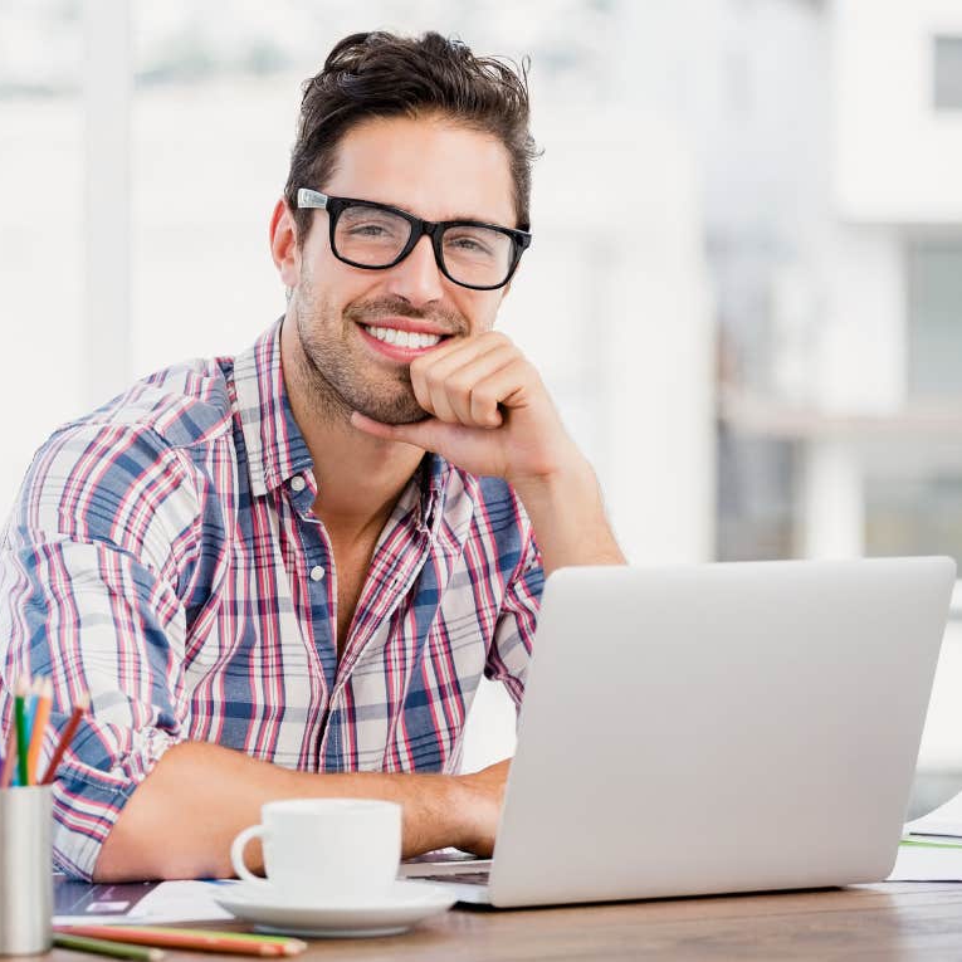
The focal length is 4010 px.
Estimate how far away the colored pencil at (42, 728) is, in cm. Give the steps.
Opposite edges: (47, 685), (32, 783)
Physical size across the line of sight ≈ 6.0 cm
Apparent size = √((47 − 32)² + (783 − 685)²) = 99 px
Distance = focal length × physical size / apparent size = 4010 × 6.0 / 99 = 243.0 cm
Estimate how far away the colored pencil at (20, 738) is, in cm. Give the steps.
Opposite edges: (22, 689), (21, 786)
Physical size across the line of sight ≈ 5.8 cm
Apparent size = √((22 − 21)² + (786 − 689)²) = 97 px
Distance = focal length × physical size / apparent size = 4010 × 5.8 / 97 = 239.8 cm
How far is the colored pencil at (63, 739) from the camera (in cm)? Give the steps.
Opposite edges: (84, 703), (43, 785)
Physical size across the line of sight ≈ 5.6 cm
Apparent size = √((84 − 43)² + (785 − 703)²) = 92 px
Distance = focal length × physical size / apparent size = 4010 × 5.6 / 92 = 244.1 cm
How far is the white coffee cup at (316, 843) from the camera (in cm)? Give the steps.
Opposite edges: (230, 852), (402, 851)
Physical size across the line of sight ≈ 10.6 cm
Apparent size = √((402 − 230)² + (852 − 851)²) = 172 px
Distance = focal length × physical size / apparent size = 4010 × 10.6 / 172 = 247.1 cm
